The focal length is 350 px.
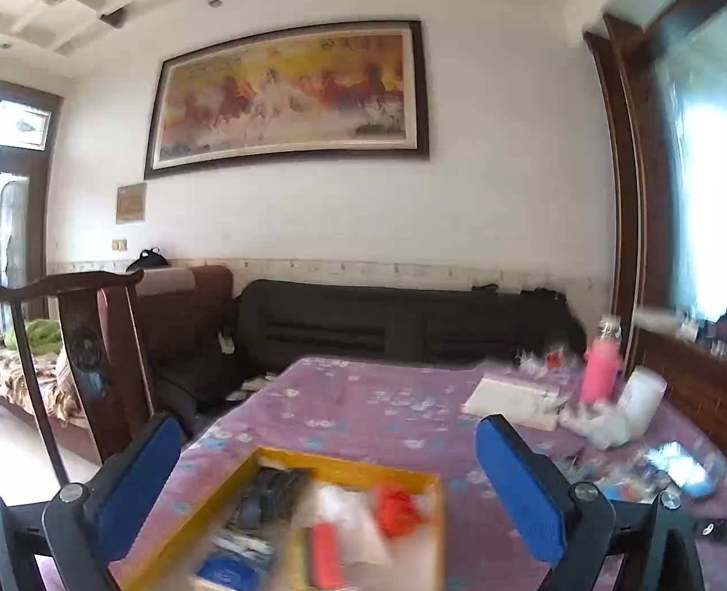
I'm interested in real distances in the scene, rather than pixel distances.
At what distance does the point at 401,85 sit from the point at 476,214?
877 millimetres

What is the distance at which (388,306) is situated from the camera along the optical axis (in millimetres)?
1754

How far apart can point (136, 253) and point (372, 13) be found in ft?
7.78

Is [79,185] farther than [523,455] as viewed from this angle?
Yes

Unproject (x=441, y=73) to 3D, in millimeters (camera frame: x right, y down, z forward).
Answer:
(501, -1332, 1767)

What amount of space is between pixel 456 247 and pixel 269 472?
170.3 cm

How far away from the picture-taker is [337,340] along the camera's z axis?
5.668 ft

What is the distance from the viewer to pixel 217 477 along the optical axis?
0.37m

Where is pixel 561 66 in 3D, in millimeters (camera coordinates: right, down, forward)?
(1335, -1492, 1649)

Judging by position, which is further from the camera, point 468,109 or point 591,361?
point 468,109

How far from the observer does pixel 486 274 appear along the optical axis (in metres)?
1.87

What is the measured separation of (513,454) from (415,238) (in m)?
1.87

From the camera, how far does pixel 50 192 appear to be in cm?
222.2

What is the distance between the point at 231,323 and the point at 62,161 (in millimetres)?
2527

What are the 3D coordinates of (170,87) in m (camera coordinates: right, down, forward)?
(-1.380, -1.583, 1.969)

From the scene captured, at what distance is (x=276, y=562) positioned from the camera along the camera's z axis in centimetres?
24.8

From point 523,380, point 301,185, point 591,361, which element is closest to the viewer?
point 591,361

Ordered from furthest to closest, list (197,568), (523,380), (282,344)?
(282,344), (523,380), (197,568)

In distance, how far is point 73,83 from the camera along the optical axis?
209.0 centimetres

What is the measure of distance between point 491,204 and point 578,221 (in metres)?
0.56

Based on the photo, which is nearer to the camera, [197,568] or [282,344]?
[197,568]

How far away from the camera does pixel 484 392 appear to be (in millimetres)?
704

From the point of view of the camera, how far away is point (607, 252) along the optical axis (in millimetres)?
1744
